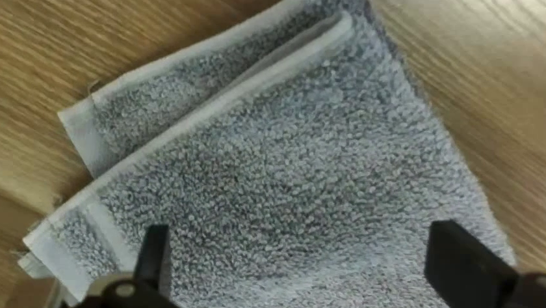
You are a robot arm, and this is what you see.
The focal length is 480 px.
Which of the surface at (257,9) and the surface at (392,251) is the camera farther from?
the surface at (392,251)
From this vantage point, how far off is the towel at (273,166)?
~20.7 centimeters
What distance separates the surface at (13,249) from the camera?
~22.1 centimeters
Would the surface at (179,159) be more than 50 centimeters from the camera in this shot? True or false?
false
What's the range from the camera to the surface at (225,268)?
~22.3 centimeters
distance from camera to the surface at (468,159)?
~22.1 centimeters
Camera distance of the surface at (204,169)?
~20.5 centimeters
